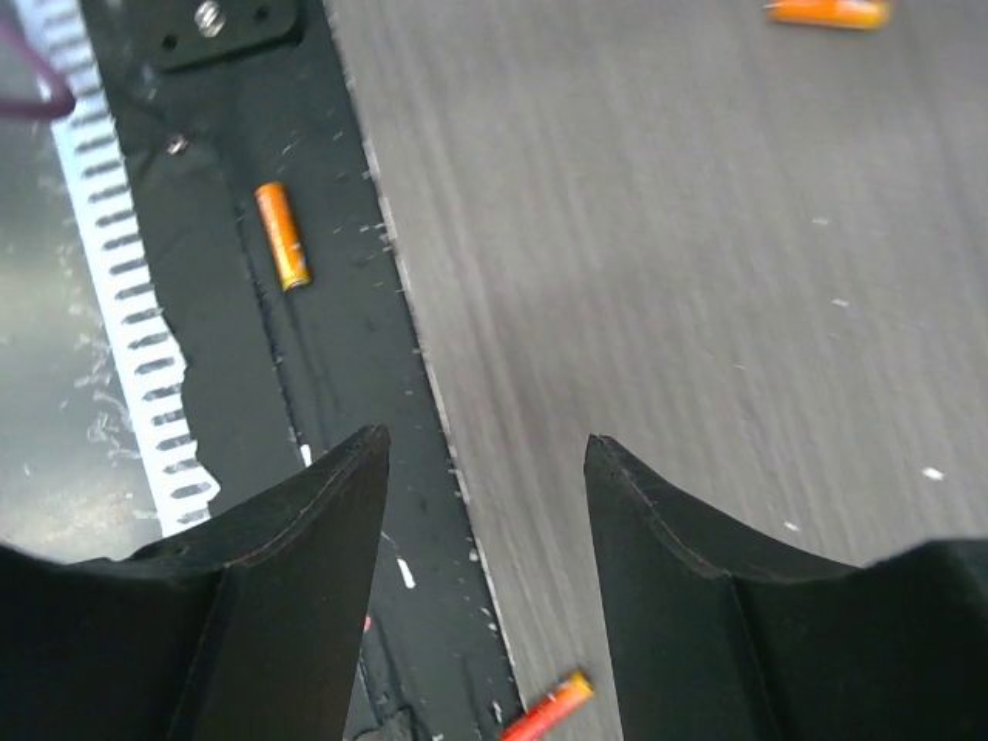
**Say whether the orange battery at pixel [272, 199] is less than 4.7 inches from the pincer tips.**
No.

